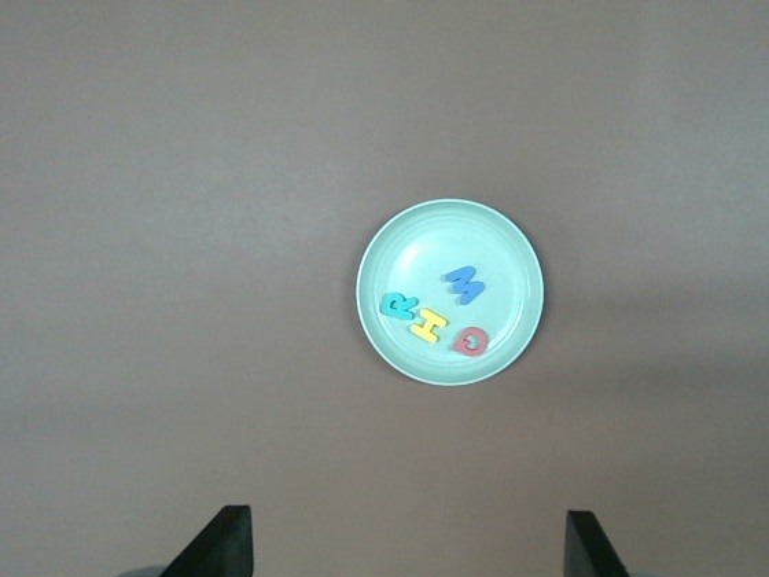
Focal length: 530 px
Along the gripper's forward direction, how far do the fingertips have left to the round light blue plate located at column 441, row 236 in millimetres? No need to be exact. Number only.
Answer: 429
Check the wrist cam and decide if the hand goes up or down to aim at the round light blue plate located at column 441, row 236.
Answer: up
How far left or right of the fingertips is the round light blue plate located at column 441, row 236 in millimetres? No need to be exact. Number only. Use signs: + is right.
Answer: +7
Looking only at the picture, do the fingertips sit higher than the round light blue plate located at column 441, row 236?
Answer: no
